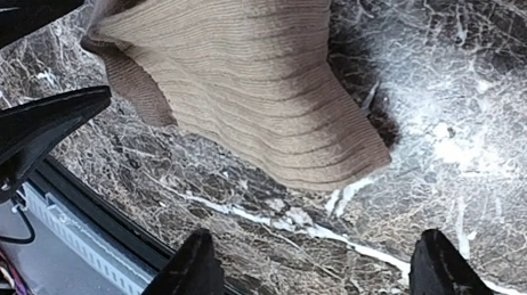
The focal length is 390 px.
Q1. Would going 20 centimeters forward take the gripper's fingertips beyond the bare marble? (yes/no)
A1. yes

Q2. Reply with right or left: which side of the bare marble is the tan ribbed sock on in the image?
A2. left

